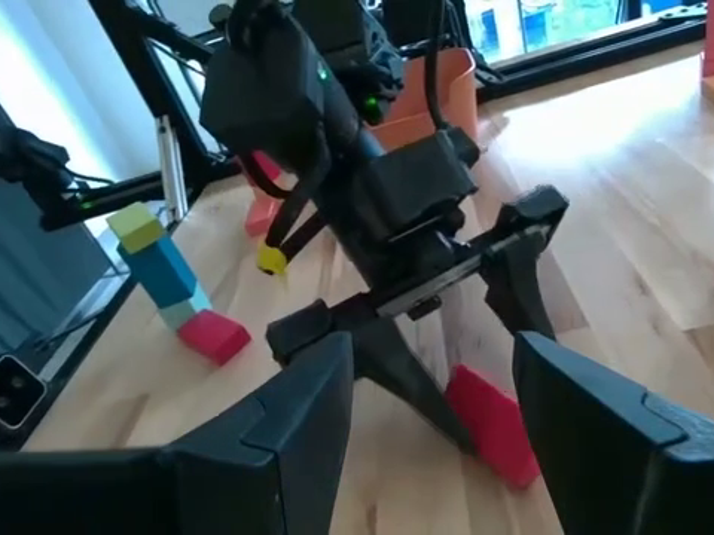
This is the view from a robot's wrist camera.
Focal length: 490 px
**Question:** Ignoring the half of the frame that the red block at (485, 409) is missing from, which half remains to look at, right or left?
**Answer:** right

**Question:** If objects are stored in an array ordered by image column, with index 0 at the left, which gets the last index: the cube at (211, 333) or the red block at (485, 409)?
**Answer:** the red block

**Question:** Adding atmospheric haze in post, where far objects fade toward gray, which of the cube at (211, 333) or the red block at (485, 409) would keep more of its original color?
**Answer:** the red block

